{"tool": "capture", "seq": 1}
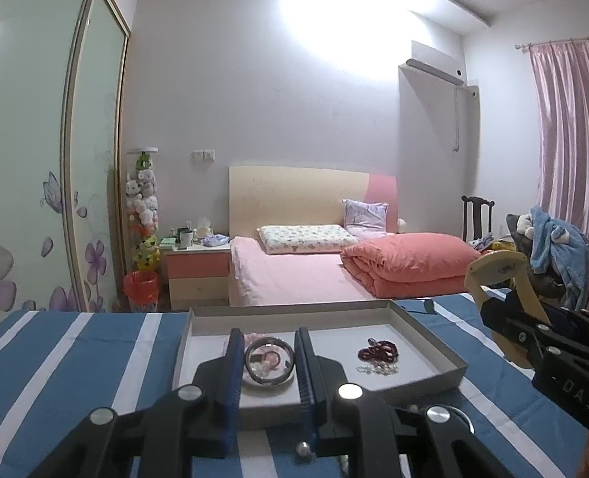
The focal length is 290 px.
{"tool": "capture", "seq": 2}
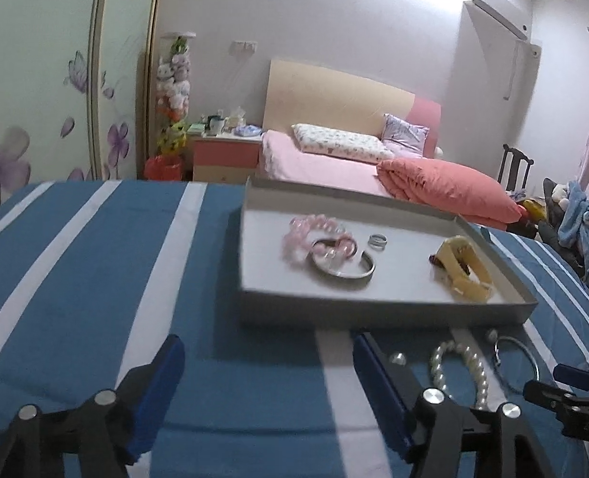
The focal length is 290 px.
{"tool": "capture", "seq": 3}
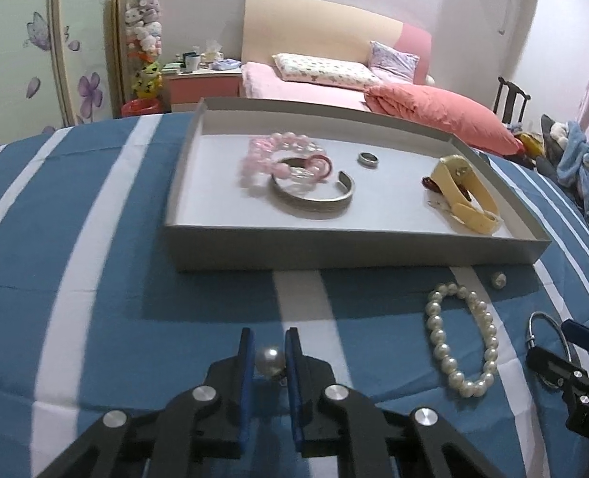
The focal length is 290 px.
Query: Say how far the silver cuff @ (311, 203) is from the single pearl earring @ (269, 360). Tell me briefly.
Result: 0.4 feet or so.
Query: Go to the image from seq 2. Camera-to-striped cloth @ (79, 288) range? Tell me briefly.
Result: 0.6 feet from the camera.
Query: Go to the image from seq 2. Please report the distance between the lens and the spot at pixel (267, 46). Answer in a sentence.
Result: The camera is 5.9 feet from the spot at pixel (267, 46).
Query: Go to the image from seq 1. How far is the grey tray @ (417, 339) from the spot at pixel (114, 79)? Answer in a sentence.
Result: My estimate is 7.8 feet.
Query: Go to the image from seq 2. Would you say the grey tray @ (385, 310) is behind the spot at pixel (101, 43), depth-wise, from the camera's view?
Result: No.
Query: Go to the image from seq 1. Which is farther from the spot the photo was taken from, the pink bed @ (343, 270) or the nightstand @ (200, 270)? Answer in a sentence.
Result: It would be the nightstand.
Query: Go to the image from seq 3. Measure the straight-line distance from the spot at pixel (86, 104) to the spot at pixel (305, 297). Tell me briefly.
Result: Around 5.6 feet.
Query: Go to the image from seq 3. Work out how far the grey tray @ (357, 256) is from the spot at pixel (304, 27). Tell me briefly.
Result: Approximately 7.0 feet.
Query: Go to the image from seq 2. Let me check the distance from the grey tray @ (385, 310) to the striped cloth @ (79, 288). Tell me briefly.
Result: approx 0.8 feet
